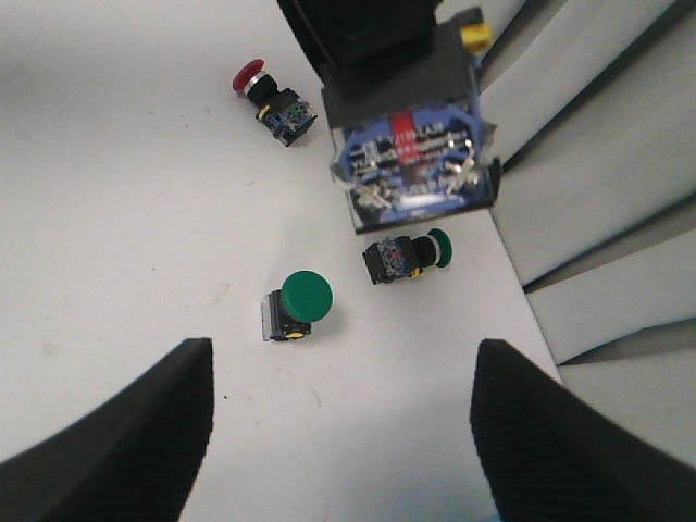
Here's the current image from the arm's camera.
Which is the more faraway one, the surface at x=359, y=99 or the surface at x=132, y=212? The surface at x=132, y=212
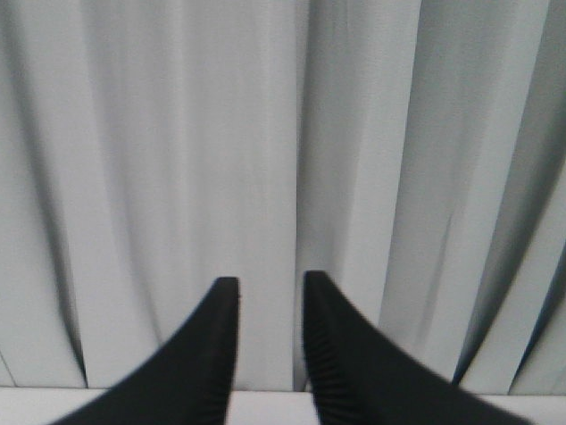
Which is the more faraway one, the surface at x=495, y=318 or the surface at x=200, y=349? The surface at x=495, y=318
